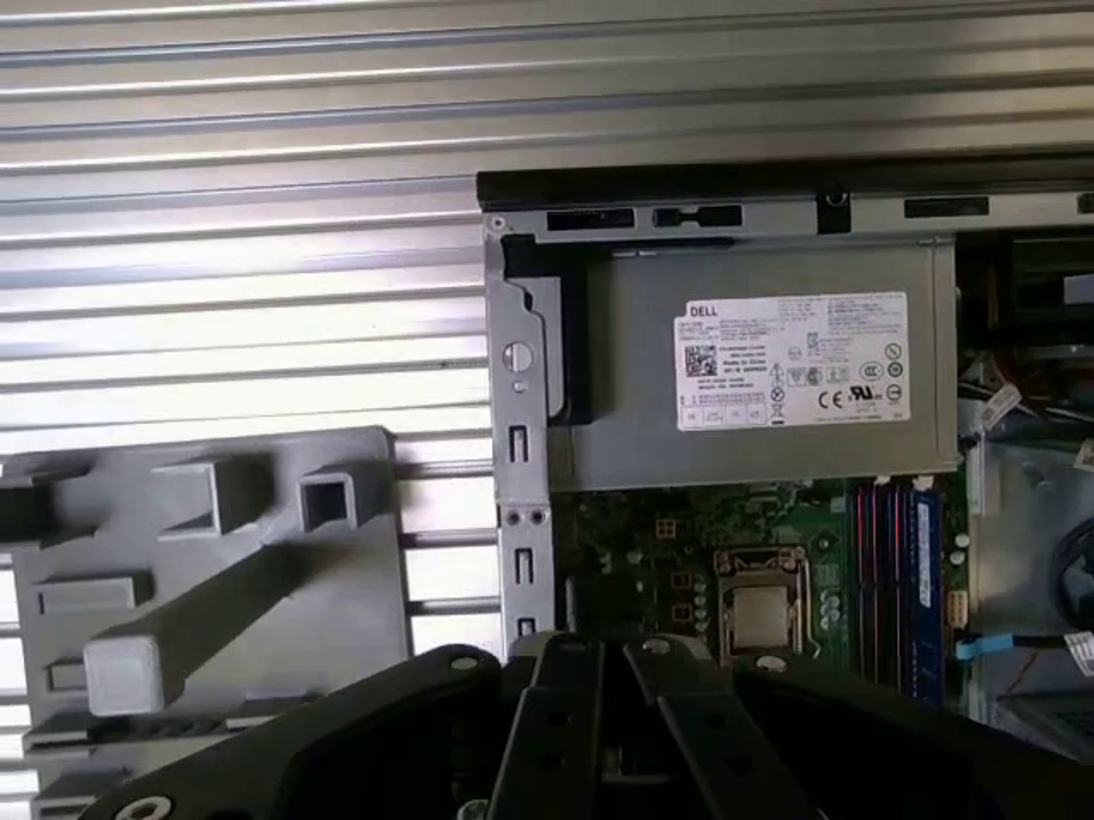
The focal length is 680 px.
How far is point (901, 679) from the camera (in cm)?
36.5
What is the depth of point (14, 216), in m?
0.374
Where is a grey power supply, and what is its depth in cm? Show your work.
Location: (770, 366)
Opposite edges: (591, 371), (953, 356)
Size in pixels = √((953 − 591)² + (371 − 356)²) = 362 px
Real size ≈ 12.0 cm
Depth = focal length × real size / size in pixels = 680 × 12.0 / 362 = 22.5 cm
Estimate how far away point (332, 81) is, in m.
0.366
